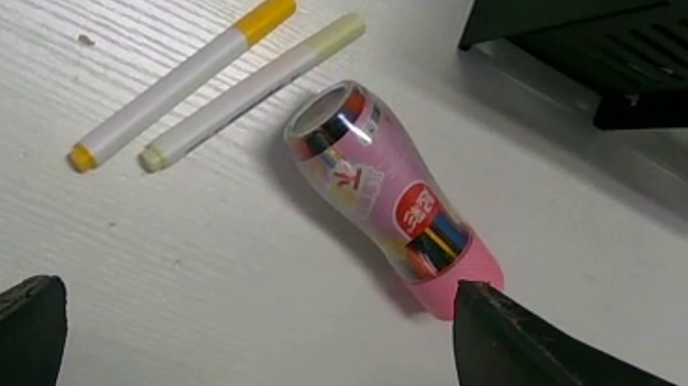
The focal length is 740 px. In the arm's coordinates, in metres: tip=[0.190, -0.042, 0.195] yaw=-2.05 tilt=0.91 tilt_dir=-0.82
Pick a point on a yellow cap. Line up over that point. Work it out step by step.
Yellow cap: pixel (278, 8)
Where the gripper would land: (100, 232)
Offset right in the image ~ 0.079 m
Offset up in the image ~ 0.102 m
Image right, in the arm's axes = (cos(yaw), sin(yaw)) = (cos(-2.05), sin(-2.05)) = (-0.461, -0.887)
Image up, in the arm's axes = (-sin(yaw), cos(yaw)) = (0.887, -0.461)
Move = offset right * image right + offset up * image up = 0.079 * (-0.461, -0.887) + 0.102 * (0.887, -0.461) = (0.054, -0.117) m
New position = tip + move = (0.190, -0.042) + (0.054, -0.117) = (0.244, -0.159) m
Distance to move = sqrt(0.054**2 + (-0.117)**2) = 0.129 m
Lined up already (within 0.02 m)? 0.129 >= 0.02, so no
